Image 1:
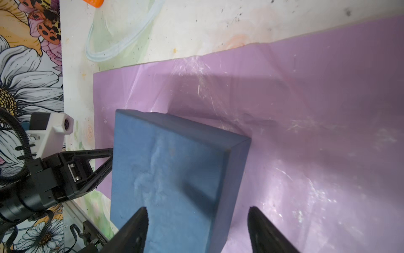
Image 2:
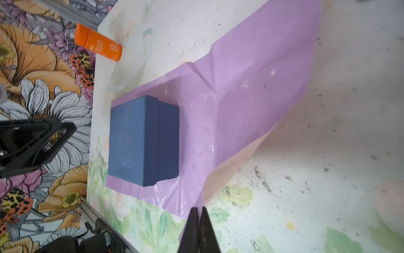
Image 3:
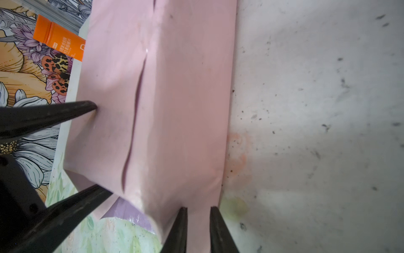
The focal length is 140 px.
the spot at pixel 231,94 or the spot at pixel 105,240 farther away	The spot at pixel 105,240.
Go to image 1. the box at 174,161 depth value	4 inches.
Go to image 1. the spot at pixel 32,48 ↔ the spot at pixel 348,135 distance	28 inches.
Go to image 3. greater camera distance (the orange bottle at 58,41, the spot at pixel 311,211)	The orange bottle at 58,41.
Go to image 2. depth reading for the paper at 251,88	8 inches.
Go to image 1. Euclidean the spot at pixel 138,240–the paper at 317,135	6 inches.
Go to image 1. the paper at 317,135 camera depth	5 inches.
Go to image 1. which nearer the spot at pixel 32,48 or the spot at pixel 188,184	The spot at pixel 188,184.
